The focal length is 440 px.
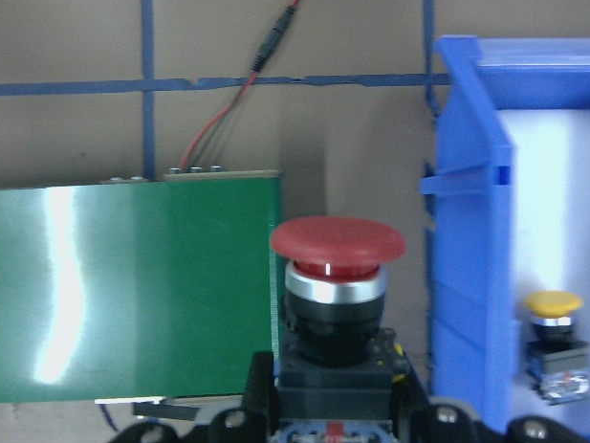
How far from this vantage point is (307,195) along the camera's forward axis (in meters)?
0.38

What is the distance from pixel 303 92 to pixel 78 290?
0.23 m

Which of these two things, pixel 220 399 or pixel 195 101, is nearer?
pixel 220 399

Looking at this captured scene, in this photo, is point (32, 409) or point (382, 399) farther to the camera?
point (32, 409)

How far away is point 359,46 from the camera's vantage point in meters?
0.37

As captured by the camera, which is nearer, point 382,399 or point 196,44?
point 382,399

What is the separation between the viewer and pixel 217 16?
372 millimetres

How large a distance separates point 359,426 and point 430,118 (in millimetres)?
303

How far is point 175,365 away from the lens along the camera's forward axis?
312 mm

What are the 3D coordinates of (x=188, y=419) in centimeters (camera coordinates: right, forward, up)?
(-7.8, 32.6, -14.5)

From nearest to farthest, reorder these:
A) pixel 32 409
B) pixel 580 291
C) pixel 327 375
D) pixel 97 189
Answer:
pixel 327 375 → pixel 97 189 → pixel 580 291 → pixel 32 409

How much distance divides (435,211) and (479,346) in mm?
125

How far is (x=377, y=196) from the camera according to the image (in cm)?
37.9

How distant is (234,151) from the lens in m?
0.38

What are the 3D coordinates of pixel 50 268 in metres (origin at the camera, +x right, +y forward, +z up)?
(-0.171, 0.310, -0.033)

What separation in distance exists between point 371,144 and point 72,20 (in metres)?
0.27

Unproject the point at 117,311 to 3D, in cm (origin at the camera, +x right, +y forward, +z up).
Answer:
(-12.4, 31.2, -6.3)

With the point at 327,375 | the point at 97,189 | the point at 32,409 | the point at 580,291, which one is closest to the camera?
the point at 327,375

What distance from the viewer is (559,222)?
1.160ft

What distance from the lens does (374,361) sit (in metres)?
0.14

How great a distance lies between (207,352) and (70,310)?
0.10 metres

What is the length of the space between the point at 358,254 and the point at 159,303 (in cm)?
22.3

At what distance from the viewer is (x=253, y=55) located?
374 millimetres
